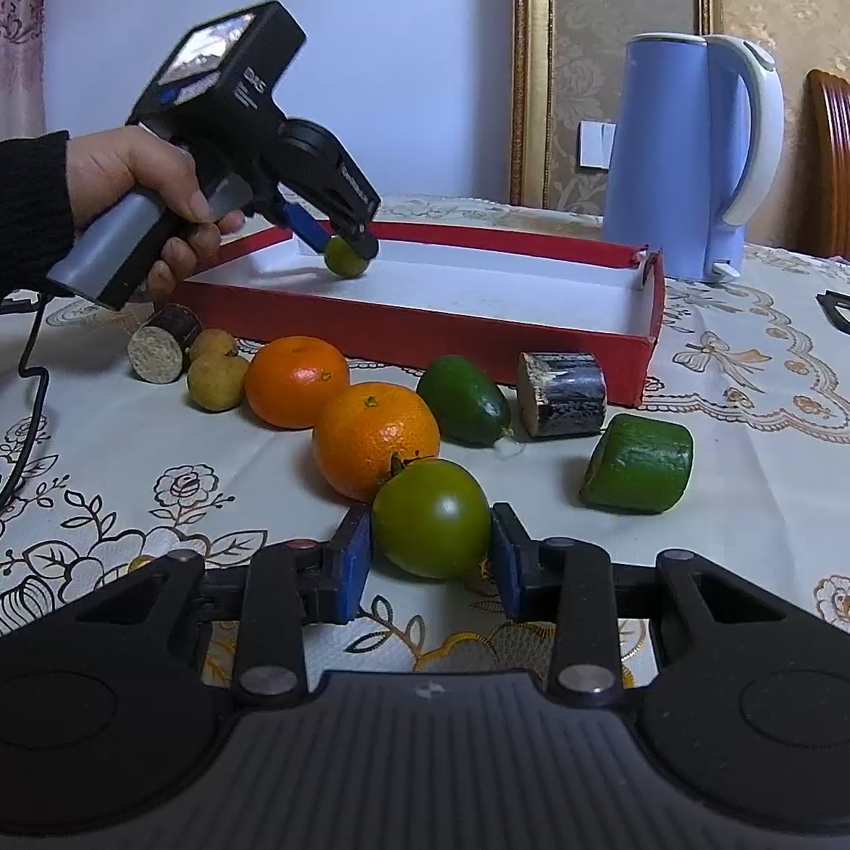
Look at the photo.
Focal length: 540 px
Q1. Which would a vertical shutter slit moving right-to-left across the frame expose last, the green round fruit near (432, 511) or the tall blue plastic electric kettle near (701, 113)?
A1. The green round fruit

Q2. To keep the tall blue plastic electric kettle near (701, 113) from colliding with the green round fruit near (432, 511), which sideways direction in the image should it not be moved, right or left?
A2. Left

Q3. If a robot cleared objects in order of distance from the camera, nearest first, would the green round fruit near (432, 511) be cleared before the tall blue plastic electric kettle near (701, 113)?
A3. Yes

